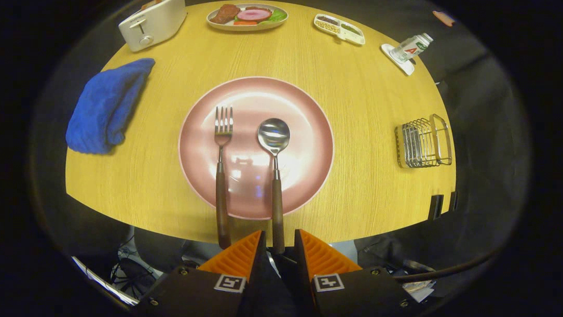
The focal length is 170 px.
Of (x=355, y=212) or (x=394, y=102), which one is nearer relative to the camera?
(x=355, y=212)

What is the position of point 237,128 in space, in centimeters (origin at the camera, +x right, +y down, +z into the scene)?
(-5.8, -4.6, 21.9)

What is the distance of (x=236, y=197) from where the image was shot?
204 millimetres

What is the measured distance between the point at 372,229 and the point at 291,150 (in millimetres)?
228

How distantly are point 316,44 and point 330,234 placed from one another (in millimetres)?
450

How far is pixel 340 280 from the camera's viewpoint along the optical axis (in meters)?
0.061

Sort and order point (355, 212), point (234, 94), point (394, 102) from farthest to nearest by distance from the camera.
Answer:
1. point (394, 102)
2. point (355, 212)
3. point (234, 94)

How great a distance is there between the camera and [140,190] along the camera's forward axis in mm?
176

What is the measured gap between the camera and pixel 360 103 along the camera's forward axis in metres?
0.295

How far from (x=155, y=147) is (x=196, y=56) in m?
0.204

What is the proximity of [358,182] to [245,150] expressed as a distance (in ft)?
0.630

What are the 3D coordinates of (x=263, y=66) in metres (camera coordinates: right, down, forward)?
(-0.032, -0.187, 0.259)

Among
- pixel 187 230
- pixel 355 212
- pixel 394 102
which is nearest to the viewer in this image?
pixel 187 230

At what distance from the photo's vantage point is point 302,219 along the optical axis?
0.755 ft

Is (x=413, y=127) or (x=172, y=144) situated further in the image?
(x=413, y=127)

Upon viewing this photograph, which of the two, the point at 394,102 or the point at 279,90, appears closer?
the point at 279,90

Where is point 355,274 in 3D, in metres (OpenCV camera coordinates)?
(0.040, 0.070, 0.063)

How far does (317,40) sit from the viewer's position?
31.2cm

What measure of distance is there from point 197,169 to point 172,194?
0.057 m

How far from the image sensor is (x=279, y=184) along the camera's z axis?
0.208 m

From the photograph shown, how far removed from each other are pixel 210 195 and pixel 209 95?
14.9 centimetres

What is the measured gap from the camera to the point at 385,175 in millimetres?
281

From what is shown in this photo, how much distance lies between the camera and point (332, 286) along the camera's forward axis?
0.057 metres
